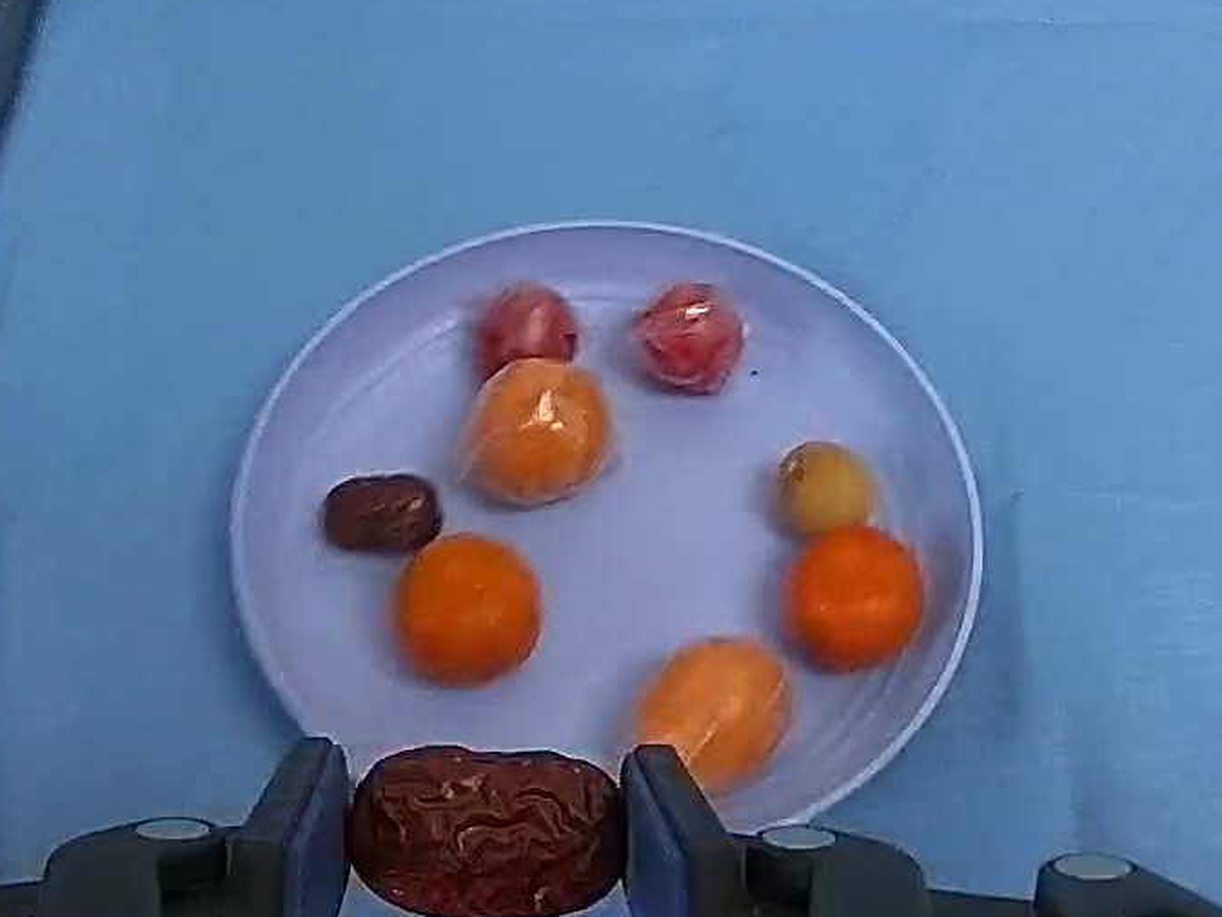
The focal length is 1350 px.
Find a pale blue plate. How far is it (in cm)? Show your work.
Position in the image: (667, 549)
Opposite edges: (243, 453), (980, 572)
Size in pixels = sqrt((980 - 243)**2 + (572 - 453)**2) = 747 px
Physical size ~ 20.3 cm
Depth = focal length * physical size / size in pixels = 1350 * 20.3 / 747 = 36.7 cm
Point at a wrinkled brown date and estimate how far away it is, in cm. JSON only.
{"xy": [454, 836], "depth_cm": 13.3}
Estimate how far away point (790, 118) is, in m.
0.469
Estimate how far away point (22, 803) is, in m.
0.331
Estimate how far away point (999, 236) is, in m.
0.433
